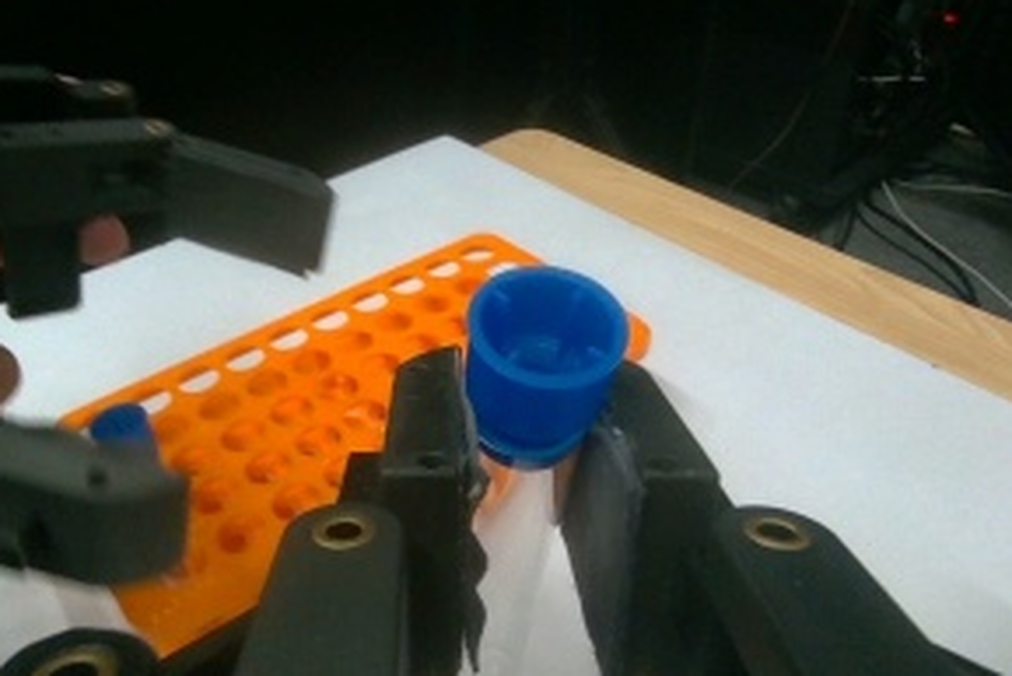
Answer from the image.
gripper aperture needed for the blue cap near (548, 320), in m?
Best guess: 0.013m.
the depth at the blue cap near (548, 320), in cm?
Roughly 7.4cm from the viewpoint.
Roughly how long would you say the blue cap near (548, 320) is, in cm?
I'd guess 2.0cm.
